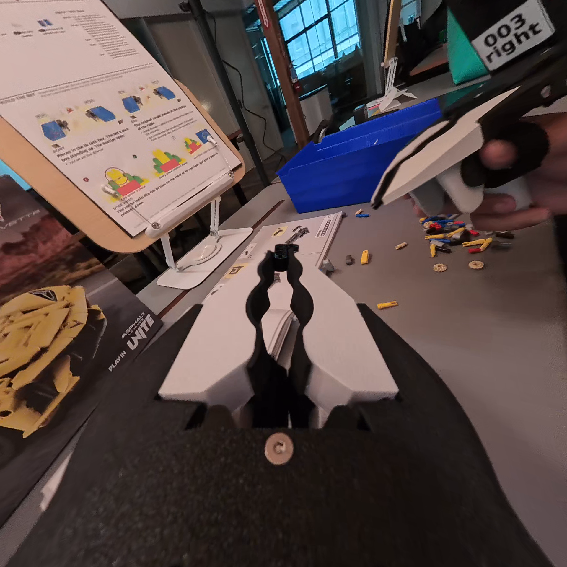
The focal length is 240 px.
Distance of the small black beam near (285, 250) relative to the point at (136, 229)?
About 34.1 centimetres apart.
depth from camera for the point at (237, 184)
Approximately 247.0 centimetres.
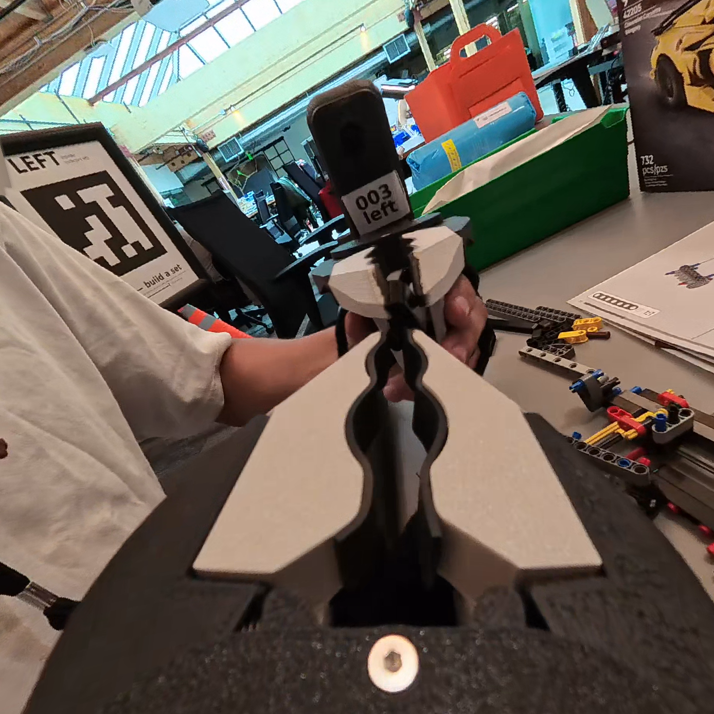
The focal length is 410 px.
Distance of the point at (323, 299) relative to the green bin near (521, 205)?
About 124.8 centimetres apart.
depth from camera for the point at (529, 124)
Approximately 115.5 centimetres.
